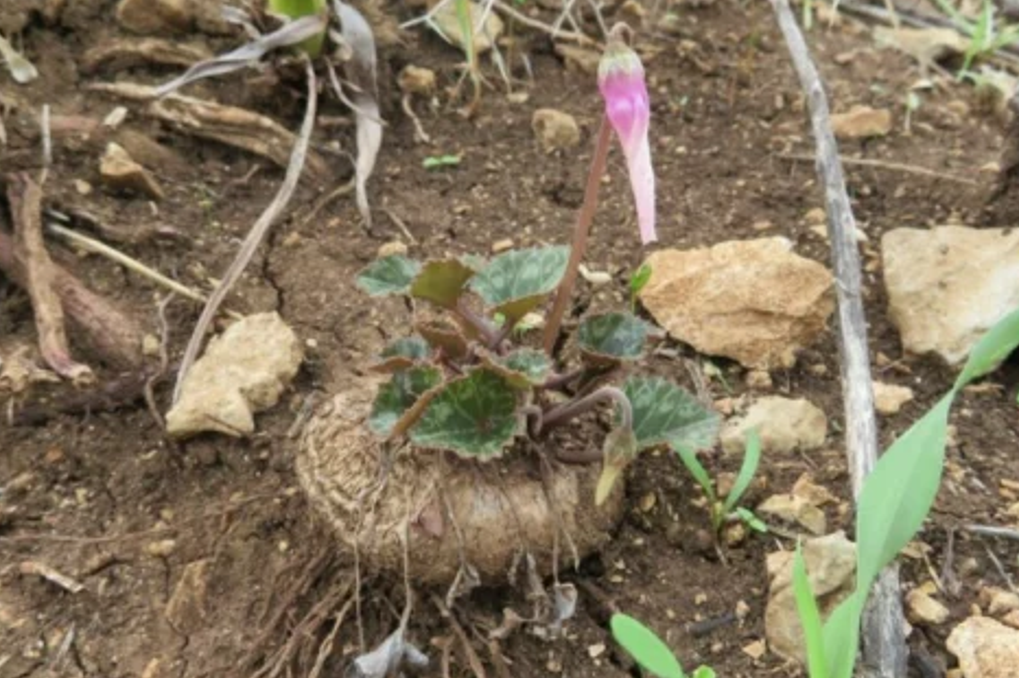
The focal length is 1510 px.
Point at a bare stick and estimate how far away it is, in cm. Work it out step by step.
Location: (252, 235)
Edge pixels: (173, 401), (313, 68)
Span in the image = √((313 − 173)² + (401 − 68)²) = 361 px
Physical span ≈ 9.6 cm
Distance = focal length × physical span / span in the image = 1510 × 9.6 / 361 = 40.2 cm
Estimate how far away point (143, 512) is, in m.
0.365
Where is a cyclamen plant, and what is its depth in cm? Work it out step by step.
Location: (499, 355)
Edge pixels: (464, 456), (643, 71)
Span in the image = √((643 − 464)² + (456 − 71)²) = 425 px
Physical span ≈ 9.2 cm
Distance = focal length × physical span / span in the image = 1510 × 9.2 / 425 = 32.7 cm
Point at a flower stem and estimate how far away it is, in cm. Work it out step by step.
Location: (578, 239)
Edge pixels: (547, 353), (608, 121)
Span in the image = √((608 − 547)² + (353 − 121)²) = 240 px
Physical span ≈ 5.0 cm
Distance = focal length × physical span / span in the image = 1510 × 5.0 / 240 = 31.5 cm
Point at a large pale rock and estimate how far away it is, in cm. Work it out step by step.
Location: (742, 300)
Edge pixels: (646, 287), (832, 309)
Span in the image = √((832 − 646)² + (309 − 287)²) = 187 px
Physical span ≈ 4.8 cm
Distance = focal length × physical span / span in the image = 1510 × 4.8 / 187 = 38.8 cm
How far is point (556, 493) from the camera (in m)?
0.333
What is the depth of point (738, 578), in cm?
34.2
